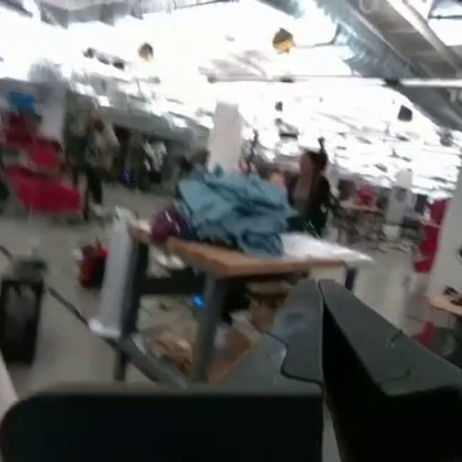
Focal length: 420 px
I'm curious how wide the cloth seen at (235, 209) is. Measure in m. ~0.336 m
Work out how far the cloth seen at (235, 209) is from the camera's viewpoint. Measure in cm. ~190.3 cm
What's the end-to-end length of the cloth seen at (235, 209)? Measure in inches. ~21.3 in
